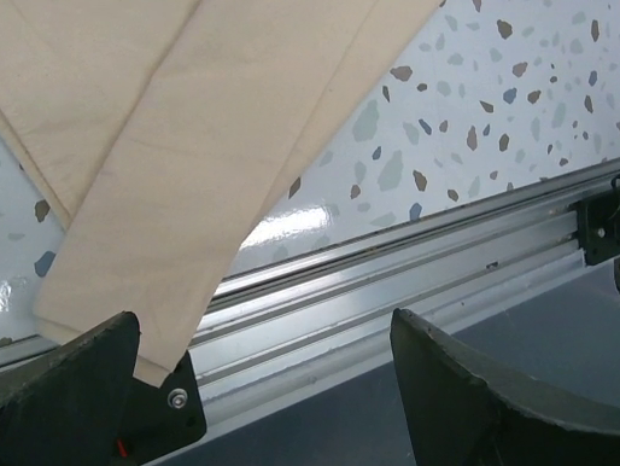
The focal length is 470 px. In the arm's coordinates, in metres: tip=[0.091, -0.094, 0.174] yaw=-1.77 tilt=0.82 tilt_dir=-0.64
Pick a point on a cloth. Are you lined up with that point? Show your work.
Cloth: pixel (274, 38)
Spot straight below the gripper: (163, 246)
Offset right in the picture ≈ 0.076 m
Offset up in the picture ≈ 0.138 m
Picture right, in the arm's axes = (cos(yaw), sin(yaw)) = (cos(-1.77), sin(-1.77)) = (-0.198, -0.980)
Picture up, in the arm's axes = (-sin(yaw), cos(yaw)) = (0.980, -0.198)
Move = offset right × picture right + offset up × picture up = 0.076 × (-0.198, -0.980) + 0.138 × (0.980, -0.198) = (0.120, -0.102) m
New position = tip + move = (0.091, -0.094) + (0.120, -0.102) = (0.211, -0.196) m
Distance to move = √(0.120² + (-0.102)²) = 0.157 m
Lined up (within 0.02 m)? 0.157 ≥ 0.02, so no
